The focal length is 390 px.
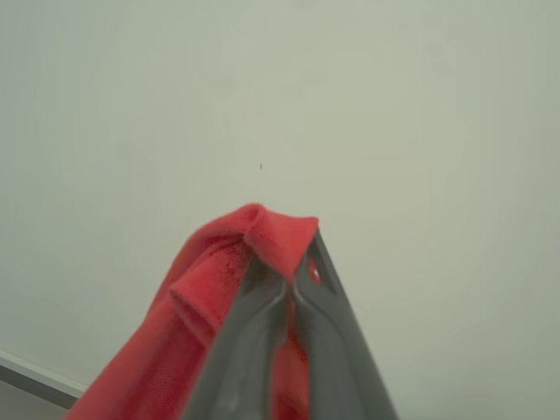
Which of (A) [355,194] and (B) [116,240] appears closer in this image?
(A) [355,194]

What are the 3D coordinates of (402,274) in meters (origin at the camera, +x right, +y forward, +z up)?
(0.183, 0.557, -0.096)

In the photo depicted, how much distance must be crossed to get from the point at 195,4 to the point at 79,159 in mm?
306

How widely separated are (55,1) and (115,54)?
0.406ft

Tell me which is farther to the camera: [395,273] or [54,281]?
[54,281]

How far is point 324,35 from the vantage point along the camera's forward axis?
0.526 meters

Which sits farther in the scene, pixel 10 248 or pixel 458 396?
pixel 10 248

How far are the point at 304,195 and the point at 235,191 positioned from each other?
107 mm

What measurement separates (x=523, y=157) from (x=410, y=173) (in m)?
0.148

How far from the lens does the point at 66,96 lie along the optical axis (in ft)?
2.062

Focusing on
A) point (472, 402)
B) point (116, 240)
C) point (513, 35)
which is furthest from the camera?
point (116, 240)

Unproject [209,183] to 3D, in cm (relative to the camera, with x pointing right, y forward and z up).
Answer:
(-10.9, 60.1, 4.1)

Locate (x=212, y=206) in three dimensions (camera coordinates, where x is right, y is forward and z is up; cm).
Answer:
(-10.5, 60.6, 0.6)

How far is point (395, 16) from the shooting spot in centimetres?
50.0

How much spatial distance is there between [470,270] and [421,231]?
0.091 m

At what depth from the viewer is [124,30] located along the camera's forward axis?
23.13 inches

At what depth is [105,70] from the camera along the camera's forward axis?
0.607 m

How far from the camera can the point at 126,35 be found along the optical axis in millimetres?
588

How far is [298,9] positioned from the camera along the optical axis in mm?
527

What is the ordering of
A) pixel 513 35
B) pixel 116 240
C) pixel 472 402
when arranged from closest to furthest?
pixel 513 35
pixel 472 402
pixel 116 240

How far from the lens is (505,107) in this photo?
0.488 metres

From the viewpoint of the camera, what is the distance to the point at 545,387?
1.749 ft

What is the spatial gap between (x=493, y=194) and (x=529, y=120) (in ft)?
0.344
